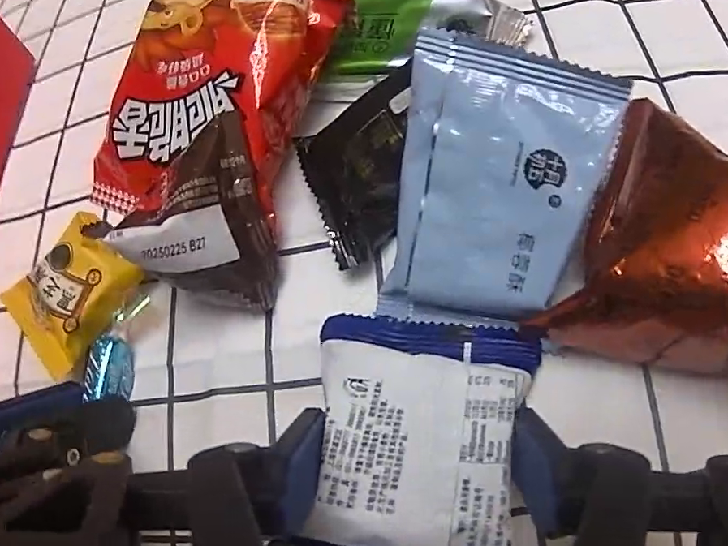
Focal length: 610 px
Someone told to hand over the left one of the copper packet @ x=715, y=268 and the pale blue packet @ x=512, y=136, as seen in this photo, gives the copper packet @ x=715, y=268. Was that wrong?
Yes.

With x counting up from the image's left edge, would assigning the pale blue packet @ x=512, y=136's x to the copper packet @ x=715, y=268 by mistake give an x that is too large or too small?
Too small.

